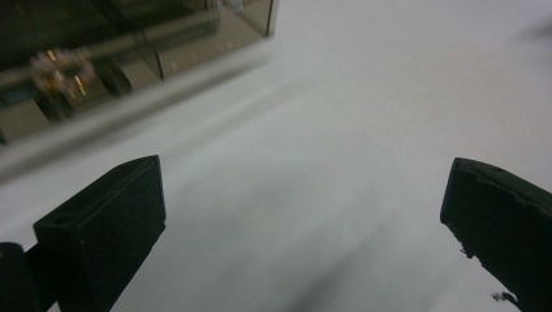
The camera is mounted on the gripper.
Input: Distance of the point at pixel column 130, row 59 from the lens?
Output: Roughly 0.127 m.
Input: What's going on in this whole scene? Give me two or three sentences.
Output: A pair of open dark jaws, one on each side, frames a smooth whitish surface with soft shadows across it. In the upper left there is a dark, glassy-looking area with a pale edge and a blurry pinkish and golden shape in it. Nothing is held between the jaws.
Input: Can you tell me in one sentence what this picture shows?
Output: It's a blurry view between two dark gripper jaws of a mostly empty pale surface, with something dark and see-through-looking in the upper left corner.
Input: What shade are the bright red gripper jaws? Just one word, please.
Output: Black
